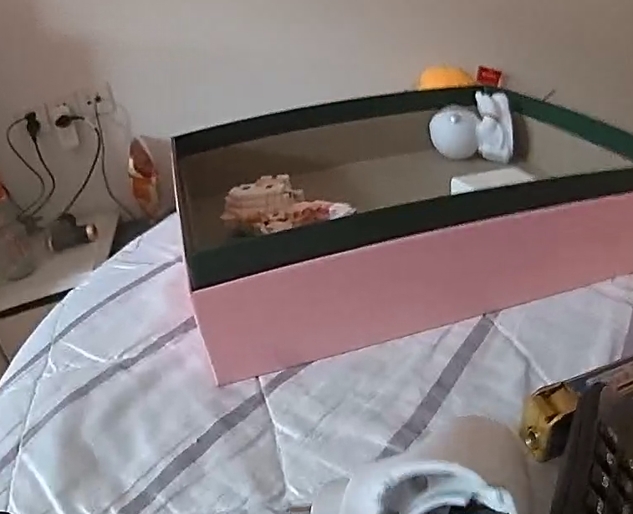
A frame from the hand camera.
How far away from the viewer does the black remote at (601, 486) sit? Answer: 110 millimetres
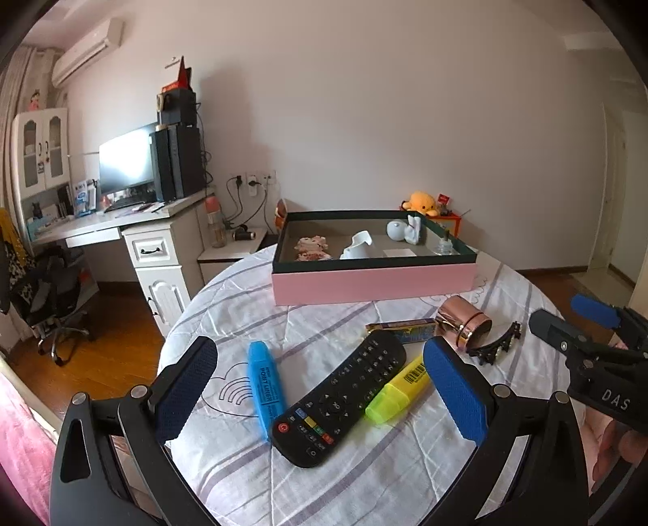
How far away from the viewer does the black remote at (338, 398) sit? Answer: 166 millimetres
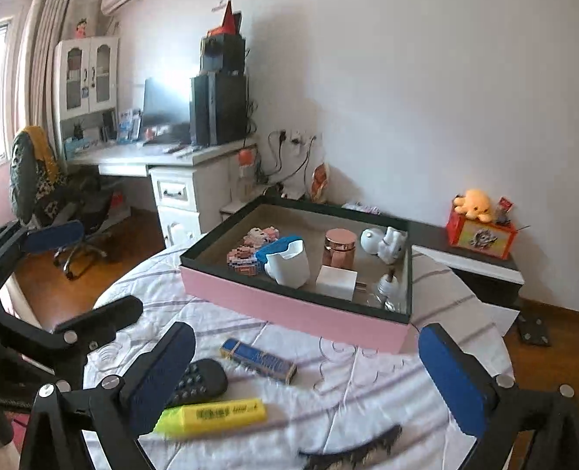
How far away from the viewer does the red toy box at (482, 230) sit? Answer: 970 millimetres
